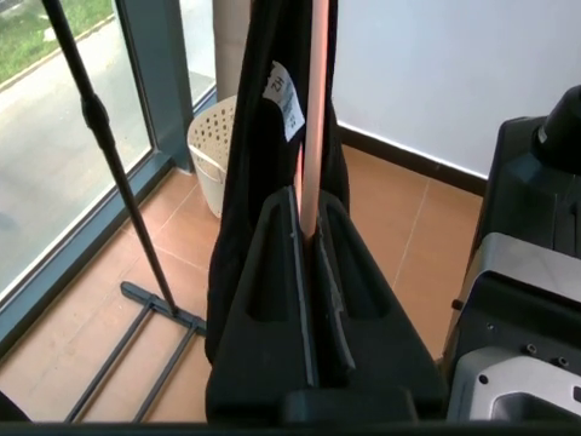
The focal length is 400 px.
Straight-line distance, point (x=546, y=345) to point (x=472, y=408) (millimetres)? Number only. 110
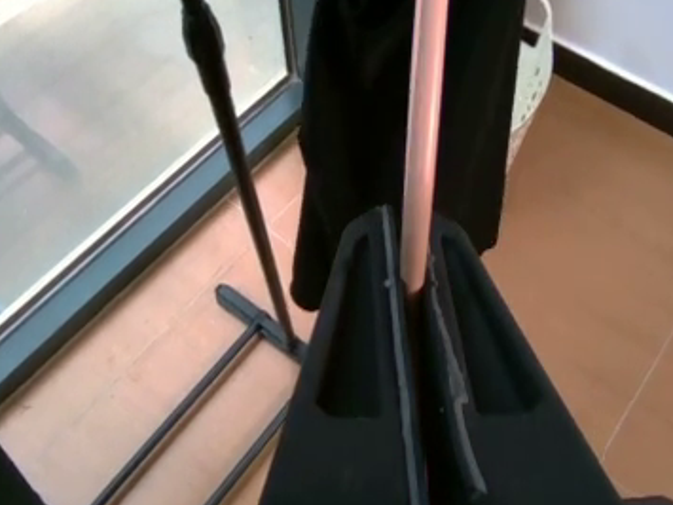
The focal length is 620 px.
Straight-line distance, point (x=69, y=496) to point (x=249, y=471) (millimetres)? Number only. 353
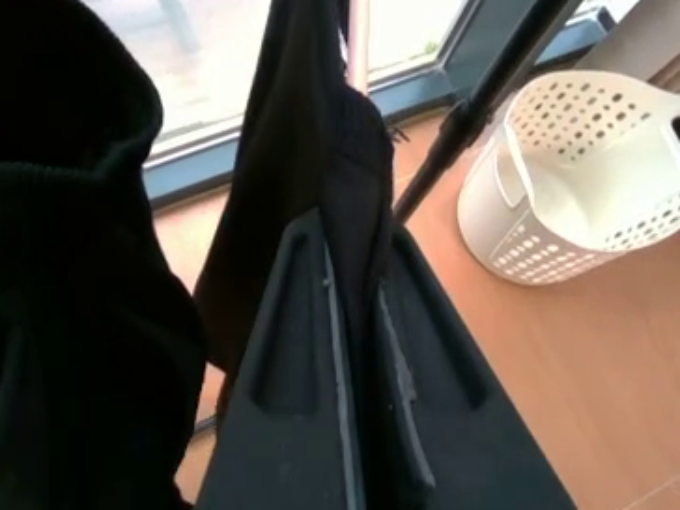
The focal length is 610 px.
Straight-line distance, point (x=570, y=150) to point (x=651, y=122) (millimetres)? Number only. 209
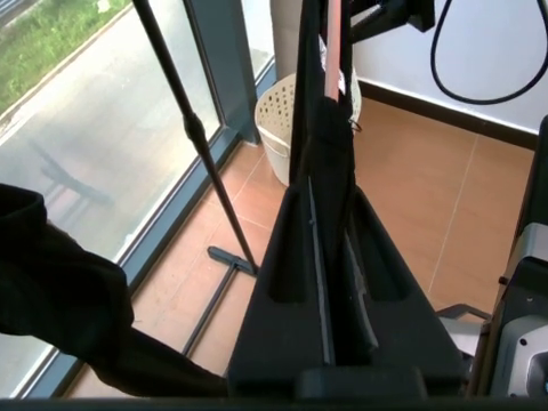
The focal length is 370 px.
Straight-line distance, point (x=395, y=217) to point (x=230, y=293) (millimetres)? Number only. 770
